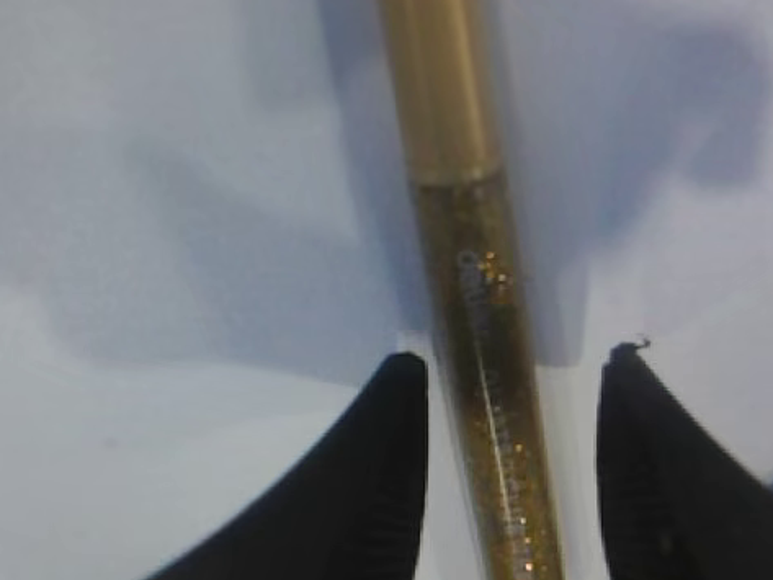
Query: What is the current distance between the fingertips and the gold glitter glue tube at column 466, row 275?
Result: 2.3 cm
